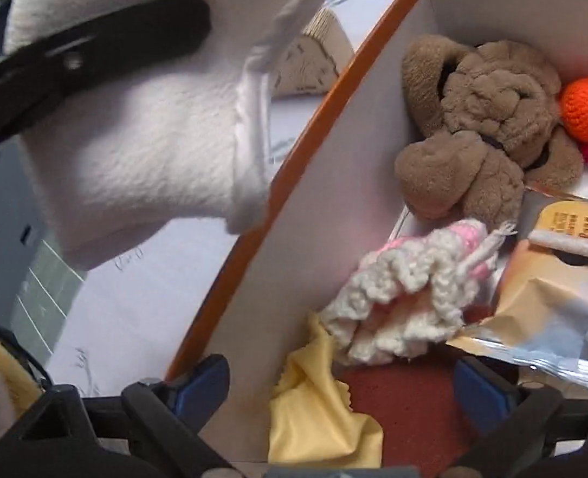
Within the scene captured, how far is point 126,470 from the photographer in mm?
54

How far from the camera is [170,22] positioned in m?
0.09

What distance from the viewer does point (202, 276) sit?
0.32 meters

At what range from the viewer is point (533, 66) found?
0.635ft

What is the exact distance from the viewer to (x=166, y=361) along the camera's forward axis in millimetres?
297

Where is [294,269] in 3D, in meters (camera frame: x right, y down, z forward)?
(0.000, 0.013, 0.182)

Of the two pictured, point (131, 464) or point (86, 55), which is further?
point (86, 55)

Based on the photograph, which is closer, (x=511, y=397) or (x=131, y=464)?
(x=131, y=464)

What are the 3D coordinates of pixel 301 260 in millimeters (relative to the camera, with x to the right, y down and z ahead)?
(3, 10, 185)

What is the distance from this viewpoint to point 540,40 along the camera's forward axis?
0.604 feet

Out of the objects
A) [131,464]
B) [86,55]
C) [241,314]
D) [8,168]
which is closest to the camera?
[131,464]

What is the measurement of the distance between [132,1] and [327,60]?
249mm

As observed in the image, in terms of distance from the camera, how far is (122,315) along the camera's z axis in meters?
0.35

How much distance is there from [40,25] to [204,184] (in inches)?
2.54

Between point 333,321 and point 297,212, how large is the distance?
2.04 inches

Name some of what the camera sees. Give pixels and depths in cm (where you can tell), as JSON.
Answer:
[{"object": "brown plush dog", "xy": [485, 122], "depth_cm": 19.3}, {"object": "yellow cloth", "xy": [315, 415]}, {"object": "red-brown cloth", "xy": [404, 409], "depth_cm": 18.1}, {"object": "foil snack packet", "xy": [554, 301], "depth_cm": 13.4}]

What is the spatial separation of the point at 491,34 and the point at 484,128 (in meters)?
0.07

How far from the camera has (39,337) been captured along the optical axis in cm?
41.2
